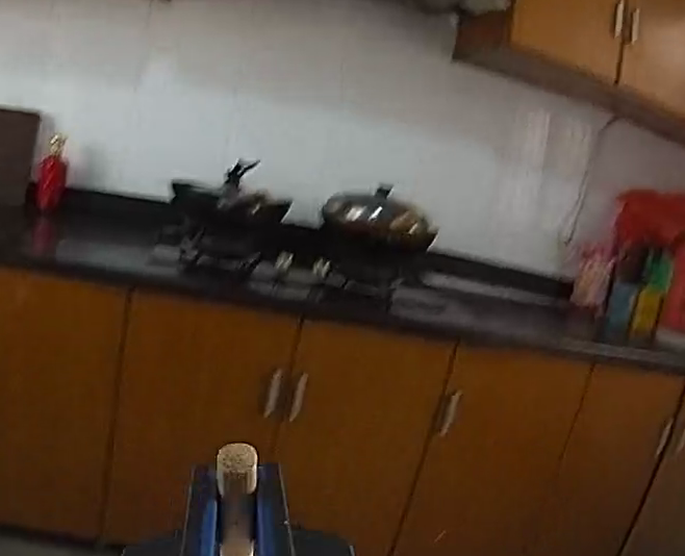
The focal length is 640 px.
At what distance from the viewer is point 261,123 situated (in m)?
1.84

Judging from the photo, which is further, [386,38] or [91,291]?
[386,38]

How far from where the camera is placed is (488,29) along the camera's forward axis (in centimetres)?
169.4

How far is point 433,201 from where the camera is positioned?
2.00m

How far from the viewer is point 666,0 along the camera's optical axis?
5.428 feet

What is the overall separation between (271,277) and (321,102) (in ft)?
2.17

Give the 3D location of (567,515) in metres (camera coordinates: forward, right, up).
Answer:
(1.677, 0.666, -0.659)

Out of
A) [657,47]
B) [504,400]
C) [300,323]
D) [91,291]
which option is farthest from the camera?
[657,47]

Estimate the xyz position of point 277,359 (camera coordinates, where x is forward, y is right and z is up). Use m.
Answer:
(1.399, -0.142, -0.179)

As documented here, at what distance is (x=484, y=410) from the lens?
1536 millimetres

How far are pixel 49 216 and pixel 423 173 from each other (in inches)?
43.88

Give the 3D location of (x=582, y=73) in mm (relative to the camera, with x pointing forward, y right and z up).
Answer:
(1656, 685, 571)

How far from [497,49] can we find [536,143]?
0.46 meters

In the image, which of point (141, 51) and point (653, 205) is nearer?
point (141, 51)

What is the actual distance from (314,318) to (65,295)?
54.2 cm

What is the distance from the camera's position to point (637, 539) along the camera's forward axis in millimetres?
1766

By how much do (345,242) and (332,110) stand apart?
1.554 feet

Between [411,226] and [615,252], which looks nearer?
[411,226]

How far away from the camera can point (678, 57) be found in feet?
5.57

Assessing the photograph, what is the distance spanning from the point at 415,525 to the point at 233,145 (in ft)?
3.85

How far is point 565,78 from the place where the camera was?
1.77 metres

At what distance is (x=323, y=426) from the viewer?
1456 millimetres

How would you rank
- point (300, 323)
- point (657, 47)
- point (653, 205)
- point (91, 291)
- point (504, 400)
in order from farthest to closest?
point (653, 205), point (657, 47), point (504, 400), point (300, 323), point (91, 291)
